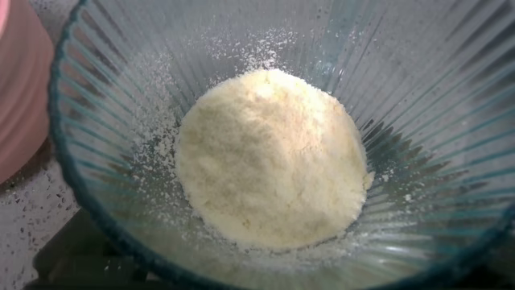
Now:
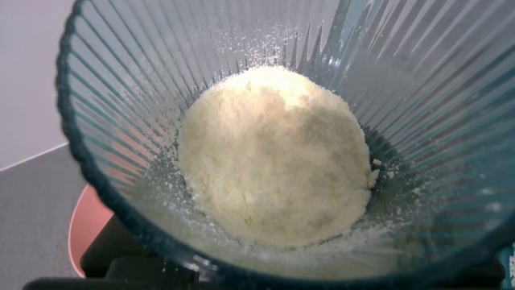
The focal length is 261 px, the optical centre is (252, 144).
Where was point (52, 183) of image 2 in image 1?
out of view
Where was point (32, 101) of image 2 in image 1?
out of view
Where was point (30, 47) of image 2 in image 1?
out of view
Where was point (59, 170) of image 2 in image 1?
out of view
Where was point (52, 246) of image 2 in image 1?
out of view
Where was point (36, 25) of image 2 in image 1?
out of view
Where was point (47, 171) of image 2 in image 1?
out of view
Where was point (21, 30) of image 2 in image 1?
out of view
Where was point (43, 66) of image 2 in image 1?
out of view
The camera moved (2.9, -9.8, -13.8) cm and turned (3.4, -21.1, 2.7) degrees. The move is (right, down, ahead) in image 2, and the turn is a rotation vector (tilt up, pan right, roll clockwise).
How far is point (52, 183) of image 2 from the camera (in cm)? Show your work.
In image 1: out of view, so can't triangulate
Estimated depth ≈ 49.4 cm
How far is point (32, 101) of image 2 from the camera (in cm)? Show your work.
In image 1: out of view, so can't triangulate
Estimated depth ≈ 42.1 cm
